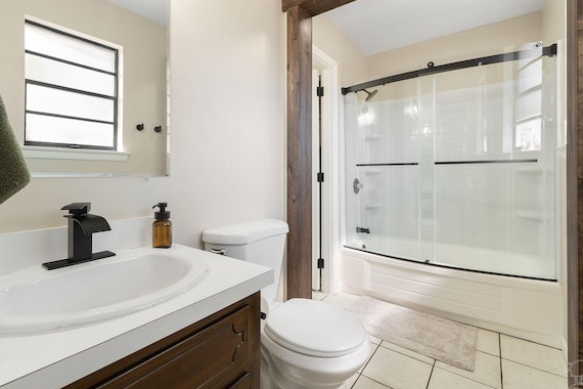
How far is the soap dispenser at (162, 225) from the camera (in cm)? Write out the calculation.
Opposite edges: (162, 202), (162, 248)
True size ≈ 16.8 cm
Apparent size = 248 - 202 = 46 px
Focal length ≈ 280 px
Depth = focal length * true size / apparent size = 280 * 16.8 / 46 = 102.3 cm
